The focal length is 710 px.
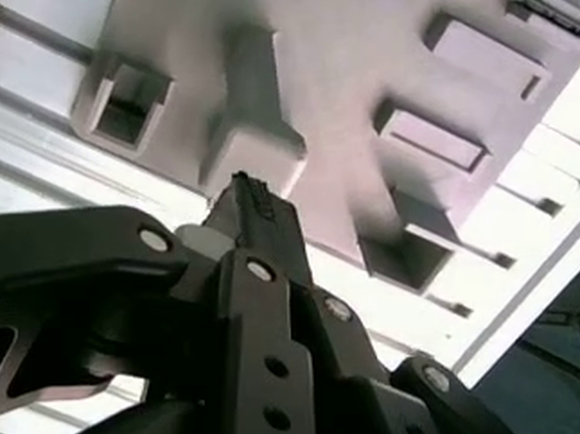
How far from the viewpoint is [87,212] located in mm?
113

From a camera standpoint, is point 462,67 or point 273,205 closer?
point 273,205

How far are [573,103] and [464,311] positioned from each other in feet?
0.445

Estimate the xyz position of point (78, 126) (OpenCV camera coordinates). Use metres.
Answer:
(-0.111, -0.047, 0.365)

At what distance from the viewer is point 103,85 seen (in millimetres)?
317

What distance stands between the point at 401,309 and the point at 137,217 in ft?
1.113

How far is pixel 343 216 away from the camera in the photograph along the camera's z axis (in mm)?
399

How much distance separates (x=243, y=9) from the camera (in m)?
0.344

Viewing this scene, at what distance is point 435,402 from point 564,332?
1346 millimetres

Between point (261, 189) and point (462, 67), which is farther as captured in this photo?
point (462, 67)

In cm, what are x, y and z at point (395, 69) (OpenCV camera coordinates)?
(5.1, -7.2, 36.2)

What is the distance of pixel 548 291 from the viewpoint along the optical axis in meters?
0.441

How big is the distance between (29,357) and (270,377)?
0.038m

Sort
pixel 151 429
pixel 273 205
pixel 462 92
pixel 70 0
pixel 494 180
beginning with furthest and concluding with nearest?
pixel 494 180 → pixel 462 92 → pixel 70 0 → pixel 273 205 → pixel 151 429

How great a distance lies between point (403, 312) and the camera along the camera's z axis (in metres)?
0.442

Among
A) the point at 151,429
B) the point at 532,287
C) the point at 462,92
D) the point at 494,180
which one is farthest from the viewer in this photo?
the point at 532,287

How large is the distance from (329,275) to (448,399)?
0.998 feet

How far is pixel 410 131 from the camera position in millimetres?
367

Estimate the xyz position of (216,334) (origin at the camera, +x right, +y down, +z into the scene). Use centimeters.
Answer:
(-1.1, 1.7, 10.3)

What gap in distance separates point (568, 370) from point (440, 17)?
3.313 feet

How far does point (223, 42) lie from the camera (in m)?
0.350

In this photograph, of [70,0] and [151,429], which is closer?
[151,429]

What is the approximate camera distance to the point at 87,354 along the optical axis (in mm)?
108
